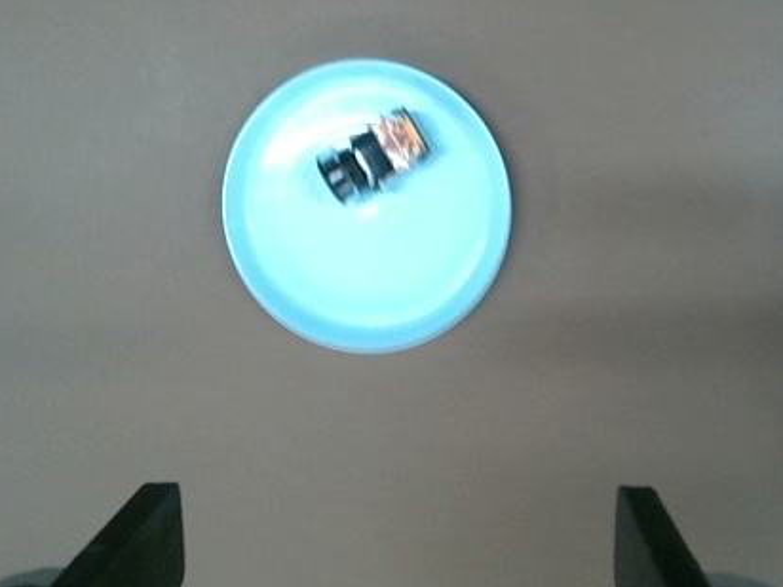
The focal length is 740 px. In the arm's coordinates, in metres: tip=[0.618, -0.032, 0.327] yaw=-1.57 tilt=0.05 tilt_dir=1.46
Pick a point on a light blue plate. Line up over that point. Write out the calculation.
Light blue plate: at (373, 276)
Where the gripper would land: (452, 302)
Offset right in the picture ≈ -0.052 m
Offset up in the picture ≈ 0.018 m
Picture right, in the arm's axes = (cos(yaw), sin(yaw)) = (cos(-1.57), sin(-1.57)) = (0.001, -1.000)
Picture up, in the arm's axes = (-sin(yaw), cos(yaw)) = (1.000, 0.001)
Move = offset right × picture right + offset up × picture up = -0.052 × (0.001, -1.000) + 0.018 × (1.000, 0.001) = (0.018, 0.052) m
Target = tip + move = (0.618, -0.032) + (0.018, 0.052) = (0.636, 0.020) m
Distance to move = √(0.018² + 0.052²) = 0.055 m
Lined up before moving (within 0.02 m)? 0.055 ≥ 0.02, so no
